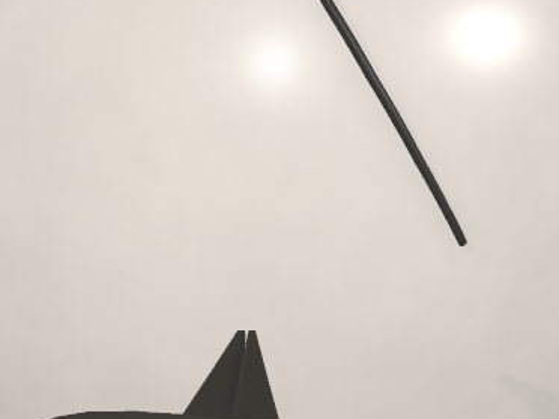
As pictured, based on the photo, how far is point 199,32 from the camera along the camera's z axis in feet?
0.474

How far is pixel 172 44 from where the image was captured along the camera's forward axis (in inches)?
5.73

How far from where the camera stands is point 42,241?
17.5 centimetres

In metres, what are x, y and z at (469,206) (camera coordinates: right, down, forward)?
(0.102, -0.001, 0.176)

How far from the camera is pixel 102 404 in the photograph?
21.9 centimetres

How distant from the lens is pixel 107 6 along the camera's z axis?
13.7 centimetres

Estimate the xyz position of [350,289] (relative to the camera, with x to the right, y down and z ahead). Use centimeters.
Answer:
(3.8, 4.3, 18.9)

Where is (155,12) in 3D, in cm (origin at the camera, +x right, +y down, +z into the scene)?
(-5.7, -8.9, 14.0)

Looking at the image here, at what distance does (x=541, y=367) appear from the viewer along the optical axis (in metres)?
0.228

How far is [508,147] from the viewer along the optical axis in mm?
166

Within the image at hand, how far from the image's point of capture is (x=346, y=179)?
169mm

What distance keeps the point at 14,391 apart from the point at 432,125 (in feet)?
1.175

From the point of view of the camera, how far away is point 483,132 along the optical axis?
0.163m

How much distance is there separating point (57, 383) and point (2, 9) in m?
0.249
